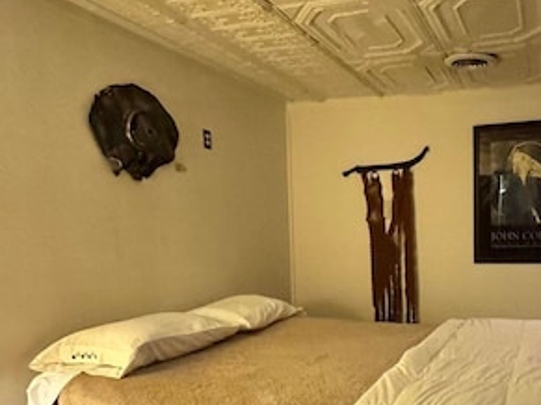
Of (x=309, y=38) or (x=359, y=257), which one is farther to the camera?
(x=359, y=257)

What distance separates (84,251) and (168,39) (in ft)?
3.95

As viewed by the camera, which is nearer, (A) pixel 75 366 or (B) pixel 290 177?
(A) pixel 75 366

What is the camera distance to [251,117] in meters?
3.64

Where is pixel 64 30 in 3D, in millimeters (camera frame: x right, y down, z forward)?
(-826, -709, 2532)

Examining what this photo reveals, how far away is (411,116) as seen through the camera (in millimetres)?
3527

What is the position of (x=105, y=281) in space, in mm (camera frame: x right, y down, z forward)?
(-740, 402, 2540)

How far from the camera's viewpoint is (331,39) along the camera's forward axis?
267 centimetres

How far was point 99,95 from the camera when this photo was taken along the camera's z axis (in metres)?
2.62

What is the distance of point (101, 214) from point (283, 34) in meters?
1.26

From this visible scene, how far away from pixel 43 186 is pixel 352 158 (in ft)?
6.93

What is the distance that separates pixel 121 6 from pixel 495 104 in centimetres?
228

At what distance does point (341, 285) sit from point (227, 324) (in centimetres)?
146

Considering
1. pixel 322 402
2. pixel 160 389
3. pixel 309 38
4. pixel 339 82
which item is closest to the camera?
pixel 322 402

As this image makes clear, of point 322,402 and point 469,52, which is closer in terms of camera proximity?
point 322,402

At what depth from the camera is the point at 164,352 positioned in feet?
7.13

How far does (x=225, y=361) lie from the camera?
216 cm

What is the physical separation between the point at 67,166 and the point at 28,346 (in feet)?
2.58

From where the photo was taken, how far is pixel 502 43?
2.44 metres

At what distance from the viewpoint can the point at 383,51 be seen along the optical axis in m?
2.73

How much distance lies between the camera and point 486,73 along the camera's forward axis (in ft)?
9.55

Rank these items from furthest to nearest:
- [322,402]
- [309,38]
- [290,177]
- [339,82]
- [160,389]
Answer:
[290,177] > [339,82] > [309,38] > [160,389] > [322,402]

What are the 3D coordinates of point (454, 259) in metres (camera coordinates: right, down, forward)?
(1.37, 0.41, 3.34)
